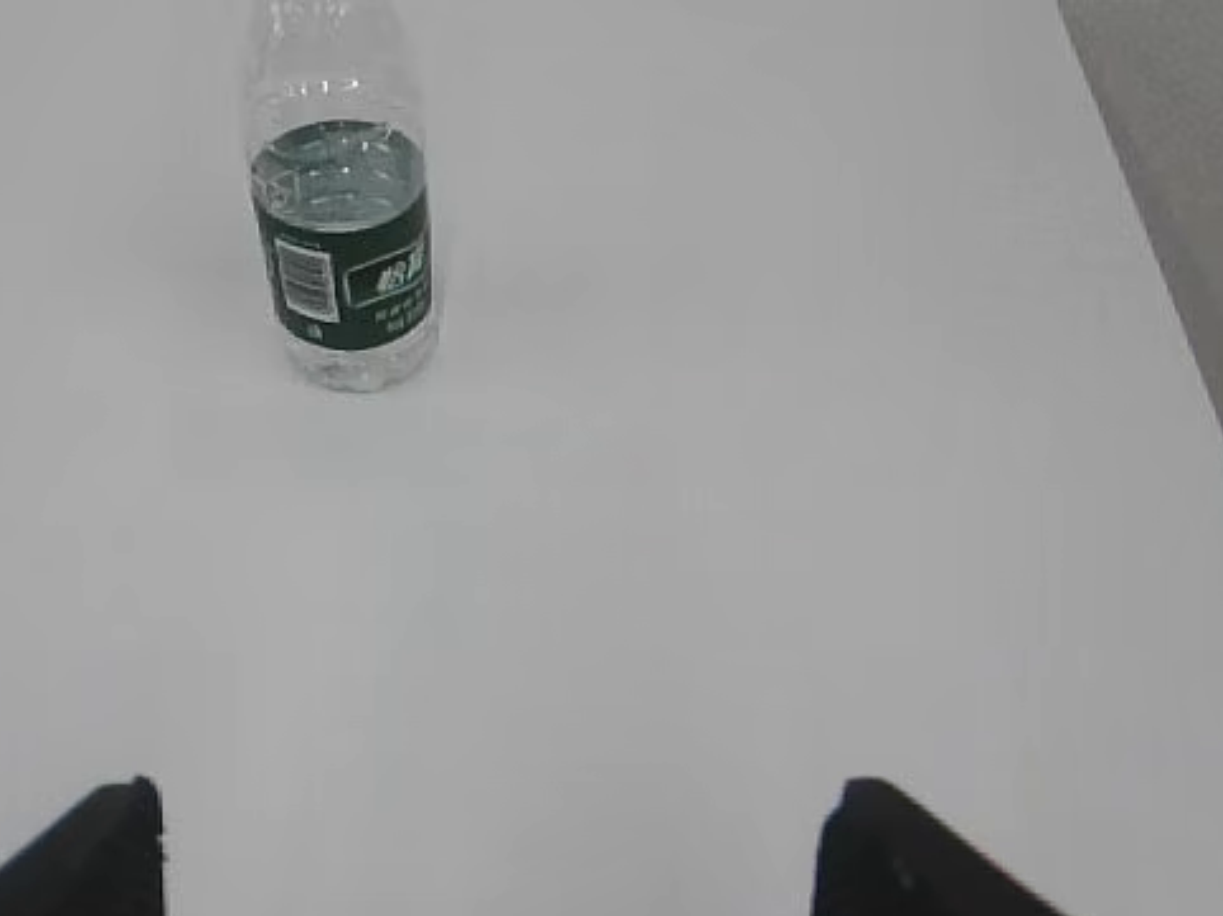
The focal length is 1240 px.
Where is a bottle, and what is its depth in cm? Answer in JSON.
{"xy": [341, 201], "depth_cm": 40.3}
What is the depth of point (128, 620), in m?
0.405
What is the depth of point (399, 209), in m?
0.411
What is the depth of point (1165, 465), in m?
0.456
